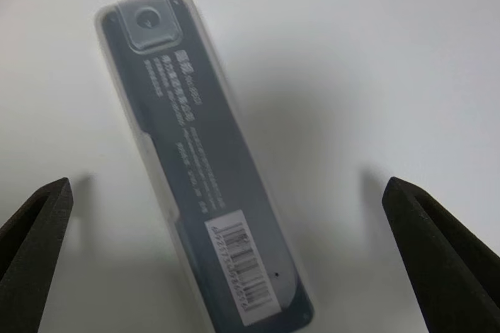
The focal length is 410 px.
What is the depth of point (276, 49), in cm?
17.4
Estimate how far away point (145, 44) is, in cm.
14.7
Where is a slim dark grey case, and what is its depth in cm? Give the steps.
Pixel: (206, 175)
Edges: (154, 191), (251, 154)
Size in the image = √((251 − 154)² + (191 − 154)²) = 104 px
Actual size ≈ 3.7 cm
Distance from the camera = focal length × actual size / size in the image = 410 × 3.7 / 104 = 14.6 cm
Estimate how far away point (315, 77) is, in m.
0.175
